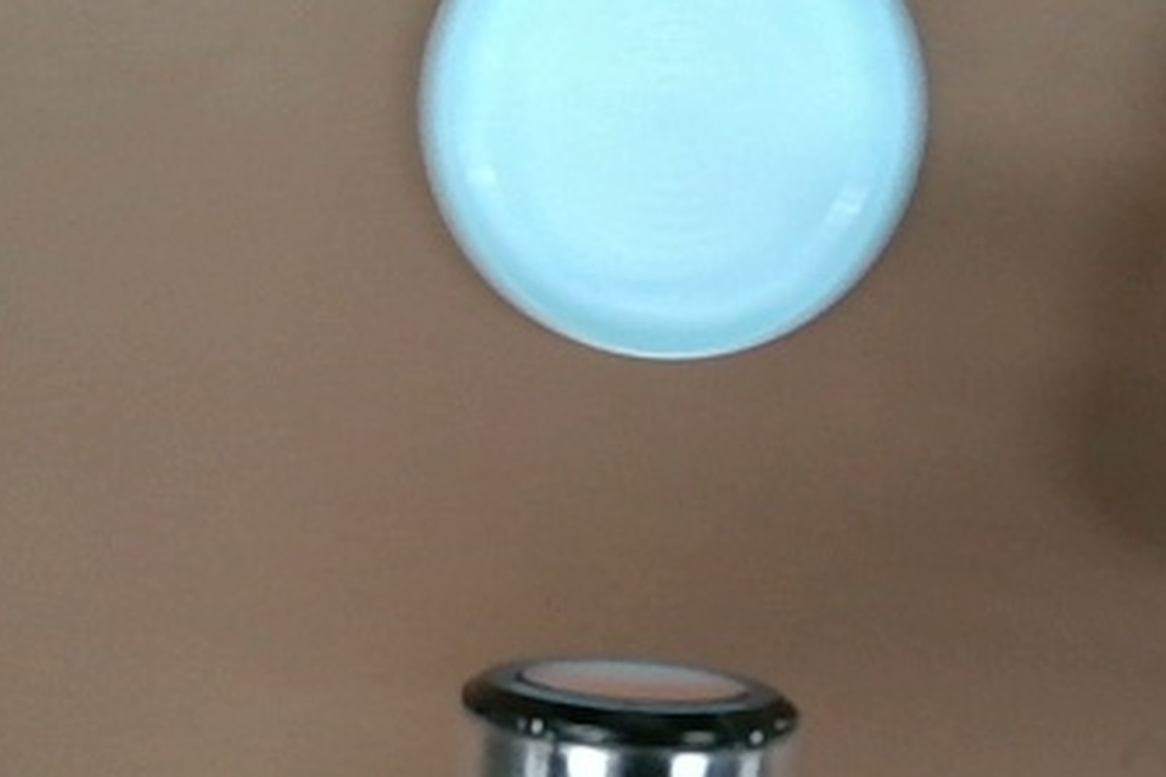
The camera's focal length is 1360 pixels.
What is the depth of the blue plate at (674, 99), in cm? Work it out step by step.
Actual size ≈ 19.1 cm
Edge pixels: (421, 106), (922, 106)
Size in pixels = 922 − 421 = 501 px
Distance = focal length × actual size ÷ size in pixels = 1360 × 19.1 ÷ 501 = 51.8 cm
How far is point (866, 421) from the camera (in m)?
0.583
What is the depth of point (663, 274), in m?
0.551
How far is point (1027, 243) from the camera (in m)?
0.560
